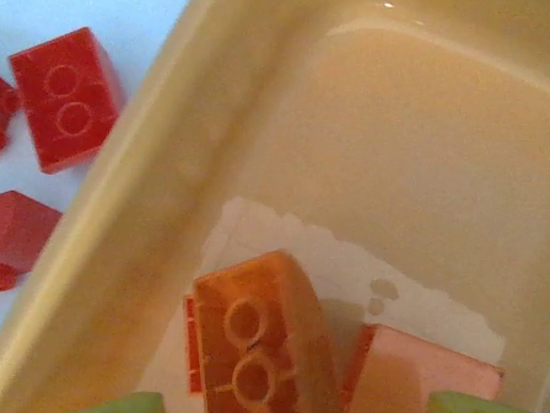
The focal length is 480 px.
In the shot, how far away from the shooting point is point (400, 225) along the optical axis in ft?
0.575

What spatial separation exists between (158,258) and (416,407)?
92mm

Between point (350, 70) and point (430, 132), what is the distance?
3.9 cm

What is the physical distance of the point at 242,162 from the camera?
17.8 centimetres

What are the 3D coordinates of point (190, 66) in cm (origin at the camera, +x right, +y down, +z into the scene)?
(-2.2, -3.6, 12.9)

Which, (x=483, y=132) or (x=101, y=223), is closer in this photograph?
(x=101, y=223)

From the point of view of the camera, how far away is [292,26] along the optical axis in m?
0.174

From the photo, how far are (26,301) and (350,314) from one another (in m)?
0.102

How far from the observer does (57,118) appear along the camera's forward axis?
0.566 ft

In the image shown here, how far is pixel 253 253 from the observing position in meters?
0.174

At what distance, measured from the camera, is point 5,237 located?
157 millimetres

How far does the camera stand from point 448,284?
0.553 ft

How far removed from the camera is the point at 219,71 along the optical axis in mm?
144

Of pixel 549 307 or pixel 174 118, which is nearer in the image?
pixel 174 118

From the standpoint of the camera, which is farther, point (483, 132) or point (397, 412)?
point (483, 132)

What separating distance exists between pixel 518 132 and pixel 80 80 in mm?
162

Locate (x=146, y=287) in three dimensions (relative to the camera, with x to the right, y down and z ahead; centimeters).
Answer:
(-4.2, 2.7, 15.9)

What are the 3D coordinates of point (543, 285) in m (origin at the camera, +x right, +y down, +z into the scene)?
(0.095, 0.028, 0.165)

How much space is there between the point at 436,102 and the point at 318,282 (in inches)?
3.26

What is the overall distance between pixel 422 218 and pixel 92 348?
0.120 meters

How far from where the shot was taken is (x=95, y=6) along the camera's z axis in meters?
0.207
